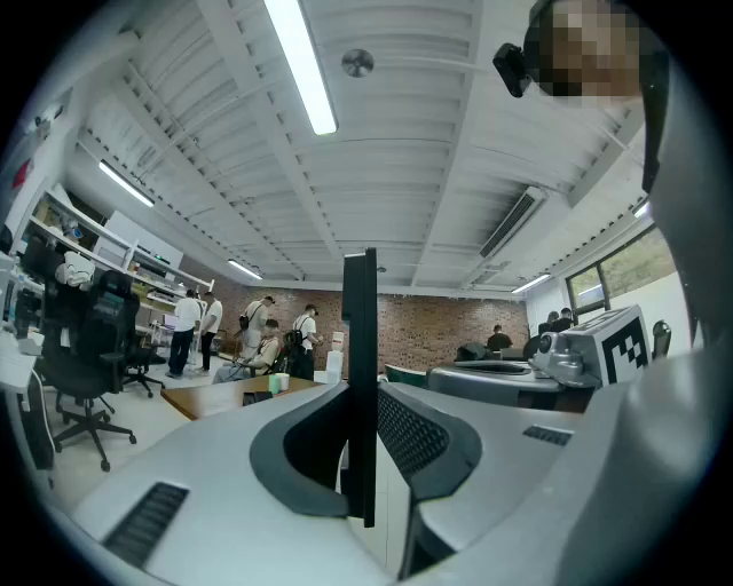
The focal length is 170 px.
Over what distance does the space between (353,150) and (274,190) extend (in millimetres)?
1113

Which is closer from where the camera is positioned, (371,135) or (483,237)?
(371,135)

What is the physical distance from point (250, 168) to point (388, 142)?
1.585m

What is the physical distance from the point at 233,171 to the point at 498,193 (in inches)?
132.04

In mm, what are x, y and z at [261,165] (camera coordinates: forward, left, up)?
(1533, 1189, 1402)

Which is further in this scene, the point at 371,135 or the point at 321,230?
the point at 321,230

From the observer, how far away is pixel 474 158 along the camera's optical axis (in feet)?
4.607

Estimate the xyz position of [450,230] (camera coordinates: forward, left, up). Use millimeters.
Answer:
(2545, -1355, 937)

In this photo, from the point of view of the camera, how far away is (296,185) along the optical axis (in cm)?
170.6

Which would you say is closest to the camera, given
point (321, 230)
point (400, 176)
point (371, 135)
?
point (371, 135)

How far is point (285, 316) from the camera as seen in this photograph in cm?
443.0

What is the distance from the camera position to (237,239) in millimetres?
2790

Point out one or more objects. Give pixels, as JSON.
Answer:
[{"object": "handset", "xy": [359, 309]}, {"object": "table", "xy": [219, 395]}]

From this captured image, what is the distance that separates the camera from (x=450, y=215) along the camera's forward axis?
2.260 metres

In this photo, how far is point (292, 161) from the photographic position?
149.0 cm

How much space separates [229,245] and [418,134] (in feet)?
12.342

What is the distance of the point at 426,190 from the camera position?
193.5 cm

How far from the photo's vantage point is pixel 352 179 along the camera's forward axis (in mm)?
1832
